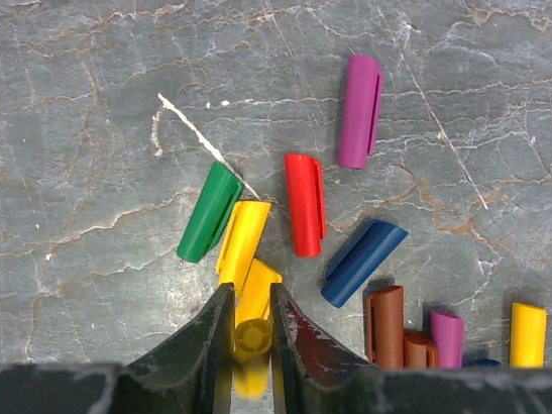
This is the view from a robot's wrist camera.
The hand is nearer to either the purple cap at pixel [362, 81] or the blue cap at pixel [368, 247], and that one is the blue cap.
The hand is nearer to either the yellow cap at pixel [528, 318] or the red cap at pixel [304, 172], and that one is the red cap.
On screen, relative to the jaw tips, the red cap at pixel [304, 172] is higher.
